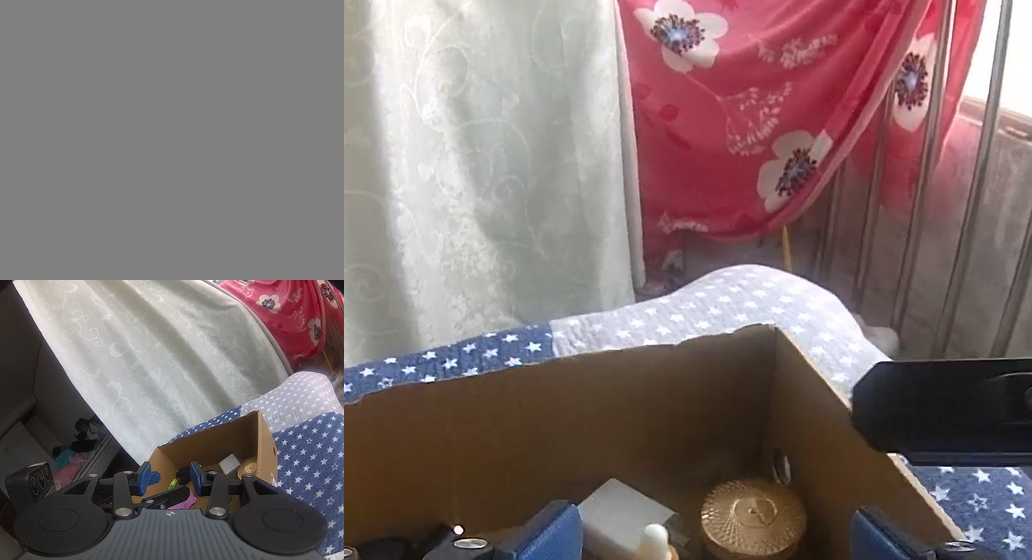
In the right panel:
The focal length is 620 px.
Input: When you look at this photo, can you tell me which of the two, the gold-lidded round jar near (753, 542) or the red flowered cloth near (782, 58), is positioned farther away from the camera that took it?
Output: the red flowered cloth
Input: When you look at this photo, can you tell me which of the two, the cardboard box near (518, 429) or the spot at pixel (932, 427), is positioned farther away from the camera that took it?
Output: the cardboard box near (518, 429)
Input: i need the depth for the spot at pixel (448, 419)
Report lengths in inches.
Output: 11.2 in
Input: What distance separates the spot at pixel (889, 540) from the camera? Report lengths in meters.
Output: 0.103 m
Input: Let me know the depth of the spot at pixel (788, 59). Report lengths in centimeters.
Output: 122.3 cm
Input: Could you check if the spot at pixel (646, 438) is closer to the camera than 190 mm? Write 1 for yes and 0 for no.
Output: 0
